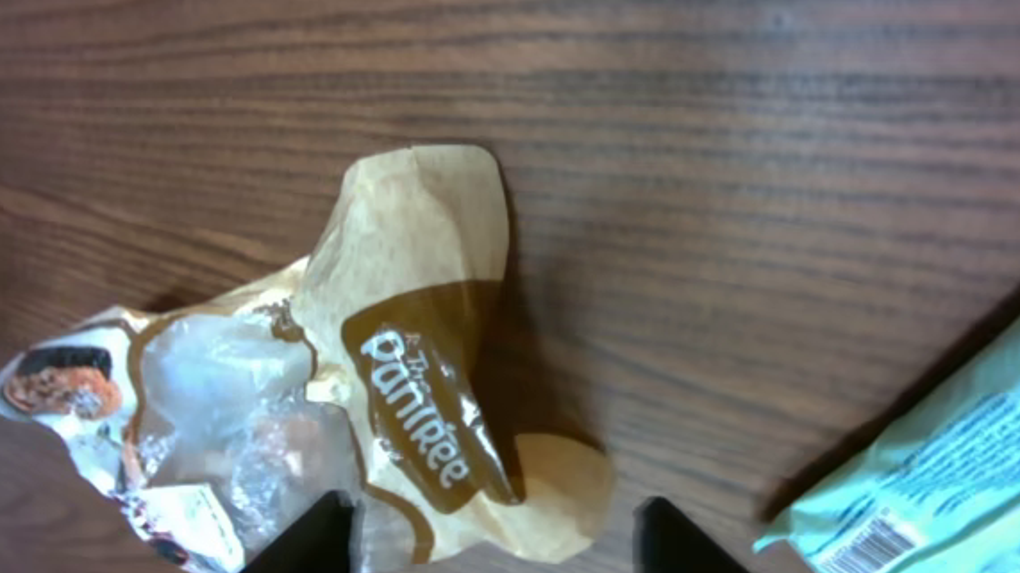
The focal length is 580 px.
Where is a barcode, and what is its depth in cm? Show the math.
Pixel: (877, 547)
Edge pixels: (854, 538), (883, 572)
Span in pixels = sqrt((883 - 854)^2 + (572 - 538)^2) = 45 px
True span: about 1.3 cm
Distance from the camera = focal length * true span / span in pixels = 580 * 1.3 / 45 = 16.8 cm
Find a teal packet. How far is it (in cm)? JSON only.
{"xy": [940, 529], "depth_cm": 16.3}
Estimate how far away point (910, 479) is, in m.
0.161
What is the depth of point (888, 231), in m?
0.163
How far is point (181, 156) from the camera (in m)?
0.219
